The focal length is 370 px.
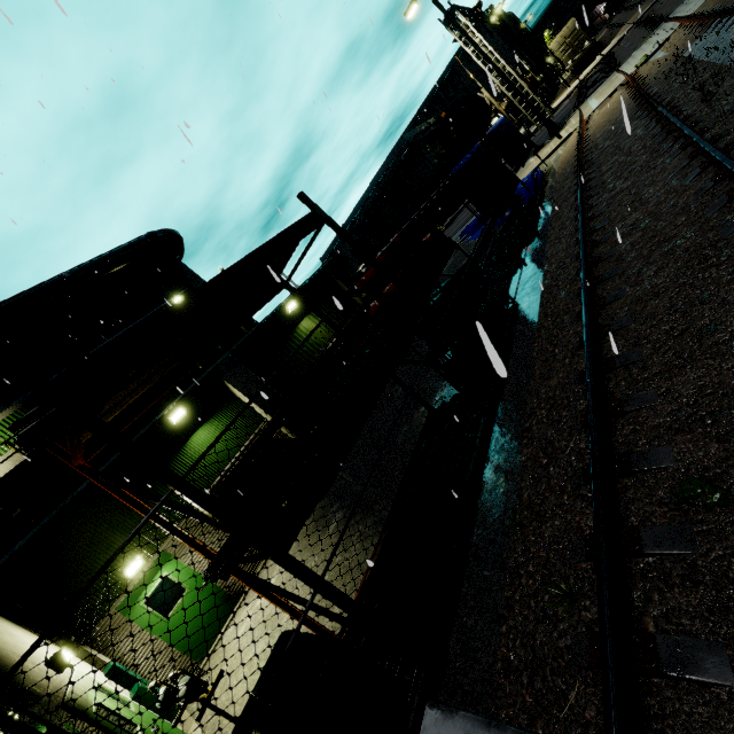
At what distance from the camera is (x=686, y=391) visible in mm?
3418

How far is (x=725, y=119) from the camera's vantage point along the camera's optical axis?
20.7 ft

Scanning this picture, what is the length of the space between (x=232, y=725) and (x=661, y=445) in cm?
770

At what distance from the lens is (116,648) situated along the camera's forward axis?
8.41m

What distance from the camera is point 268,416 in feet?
42.0

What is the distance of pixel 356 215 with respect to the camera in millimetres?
52062

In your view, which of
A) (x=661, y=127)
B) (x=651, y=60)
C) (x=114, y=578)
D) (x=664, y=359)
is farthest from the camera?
(x=651, y=60)

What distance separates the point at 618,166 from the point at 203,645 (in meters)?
15.8

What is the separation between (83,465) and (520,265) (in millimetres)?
10110

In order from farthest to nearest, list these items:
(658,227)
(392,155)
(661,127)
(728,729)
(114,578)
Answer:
(392,155) > (114,578) > (661,127) > (658,227) > (728,729)

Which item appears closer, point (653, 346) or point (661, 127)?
point (653, 346)

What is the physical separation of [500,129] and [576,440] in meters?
15.6

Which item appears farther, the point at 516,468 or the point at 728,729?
the point at 516,468

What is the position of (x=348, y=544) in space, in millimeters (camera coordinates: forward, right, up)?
(7230, -373, -3491)

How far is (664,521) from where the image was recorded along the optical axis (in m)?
2.81

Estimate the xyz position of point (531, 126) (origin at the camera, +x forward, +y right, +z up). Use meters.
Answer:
(41.53, 18.62, 27.19)

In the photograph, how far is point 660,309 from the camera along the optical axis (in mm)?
4449

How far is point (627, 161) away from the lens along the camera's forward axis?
28.9 ft

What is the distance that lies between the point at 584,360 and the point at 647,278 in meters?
1.51

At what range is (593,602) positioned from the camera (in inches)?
111

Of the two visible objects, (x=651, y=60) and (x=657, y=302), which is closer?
(x=657, y=302)

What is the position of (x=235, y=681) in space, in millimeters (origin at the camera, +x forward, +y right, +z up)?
(7070, -2530, -6065)

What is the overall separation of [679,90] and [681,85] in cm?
33
